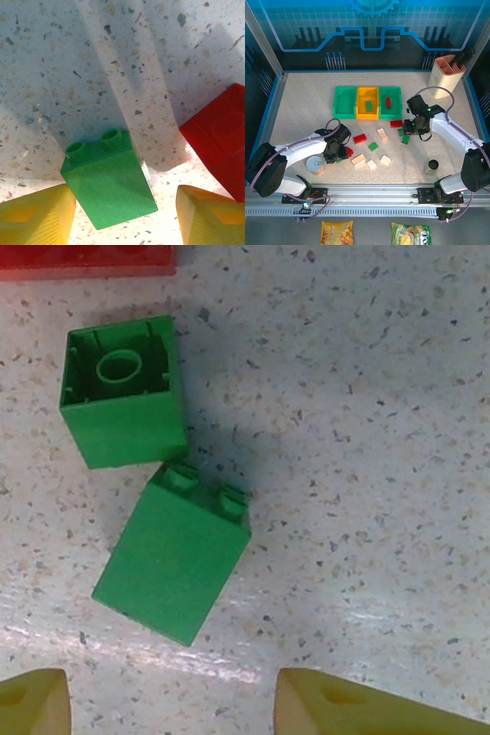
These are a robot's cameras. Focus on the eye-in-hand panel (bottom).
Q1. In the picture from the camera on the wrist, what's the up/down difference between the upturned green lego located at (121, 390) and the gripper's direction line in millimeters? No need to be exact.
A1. up by 26 millimetres

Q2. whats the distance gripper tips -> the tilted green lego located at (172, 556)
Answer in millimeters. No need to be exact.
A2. 66 millimetres

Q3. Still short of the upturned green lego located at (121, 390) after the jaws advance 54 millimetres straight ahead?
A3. yes

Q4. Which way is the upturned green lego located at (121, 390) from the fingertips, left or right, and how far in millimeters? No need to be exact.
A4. left by 13 millimetres

